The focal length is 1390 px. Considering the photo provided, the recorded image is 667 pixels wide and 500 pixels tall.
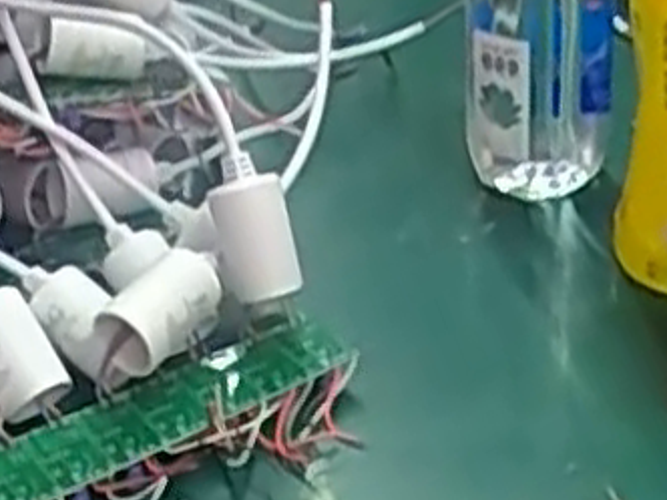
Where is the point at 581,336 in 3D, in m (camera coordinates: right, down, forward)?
(0.097, 0.034, 0.554)

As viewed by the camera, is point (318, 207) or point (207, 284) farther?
point (318, 207)

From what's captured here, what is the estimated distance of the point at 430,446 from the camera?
1.574ft

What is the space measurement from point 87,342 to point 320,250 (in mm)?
136

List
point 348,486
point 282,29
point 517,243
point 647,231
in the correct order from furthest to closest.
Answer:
1. point 282,29
2. point 517,243
3. point 647,231
4. point 348,486

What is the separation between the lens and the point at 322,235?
608mm

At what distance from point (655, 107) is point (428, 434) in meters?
0.14

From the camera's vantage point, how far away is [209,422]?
470 millimetres

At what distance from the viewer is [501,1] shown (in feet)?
1.97

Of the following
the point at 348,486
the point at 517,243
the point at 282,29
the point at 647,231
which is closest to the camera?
the point at 348,486

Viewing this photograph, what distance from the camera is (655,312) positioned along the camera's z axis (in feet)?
1.81

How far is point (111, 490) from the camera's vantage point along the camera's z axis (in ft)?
1.50

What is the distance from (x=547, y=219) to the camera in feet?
2.02

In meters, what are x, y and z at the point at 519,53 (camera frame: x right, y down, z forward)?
(0.077, -0.082, 0.588)

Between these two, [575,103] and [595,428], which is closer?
[595,428]

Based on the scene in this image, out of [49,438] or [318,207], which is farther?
[318,207]

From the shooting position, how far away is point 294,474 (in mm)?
468

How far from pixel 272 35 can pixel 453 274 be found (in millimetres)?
288

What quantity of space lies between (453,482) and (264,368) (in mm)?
82

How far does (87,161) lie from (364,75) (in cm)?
22.4

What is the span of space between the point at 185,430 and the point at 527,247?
0.20 meters

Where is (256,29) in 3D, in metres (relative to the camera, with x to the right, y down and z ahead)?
(-0.044, -0.126, 0.797)

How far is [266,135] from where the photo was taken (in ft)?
2.13
